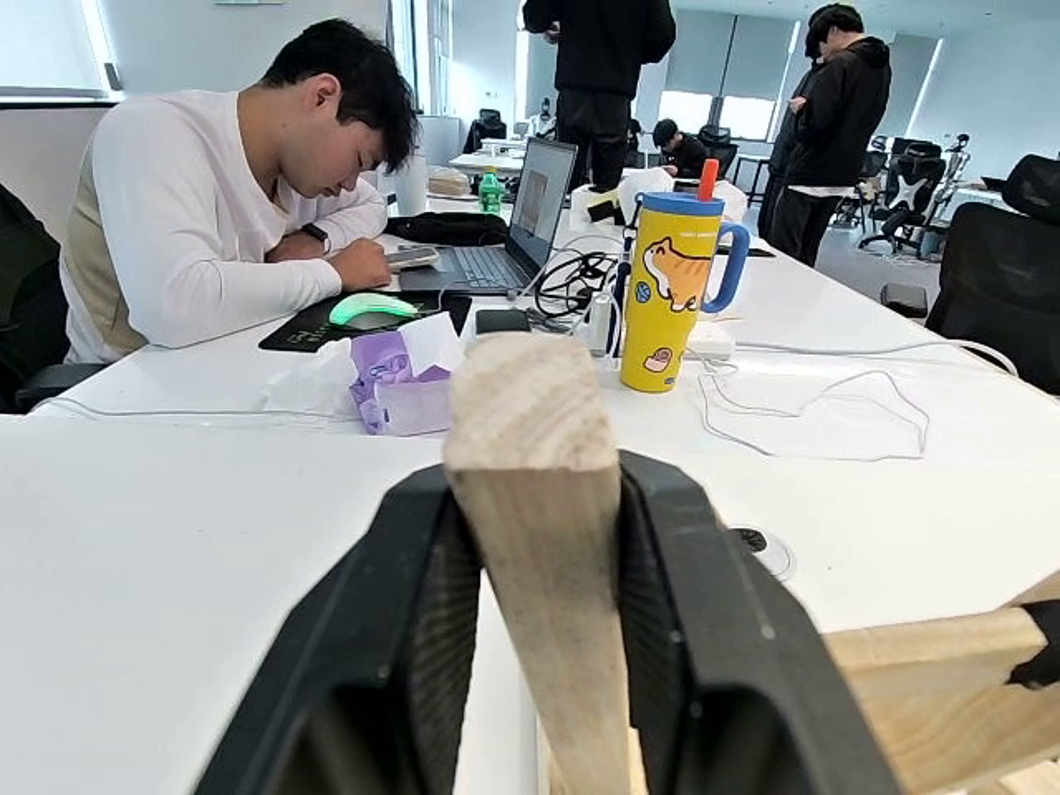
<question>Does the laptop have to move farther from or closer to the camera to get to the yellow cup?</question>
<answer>closer</answer>
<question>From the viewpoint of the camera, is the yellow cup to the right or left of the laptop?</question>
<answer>right</answer>
